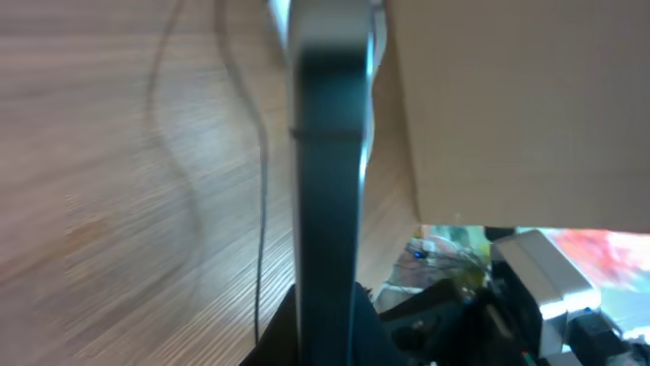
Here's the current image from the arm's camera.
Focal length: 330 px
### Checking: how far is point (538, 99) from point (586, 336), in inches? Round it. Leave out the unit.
28

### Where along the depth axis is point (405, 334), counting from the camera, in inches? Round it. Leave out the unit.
8

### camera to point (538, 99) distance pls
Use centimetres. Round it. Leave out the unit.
71

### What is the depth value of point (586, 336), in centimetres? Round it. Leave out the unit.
14

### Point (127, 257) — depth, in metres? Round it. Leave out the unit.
0.29

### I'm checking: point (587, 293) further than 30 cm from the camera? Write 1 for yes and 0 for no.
0

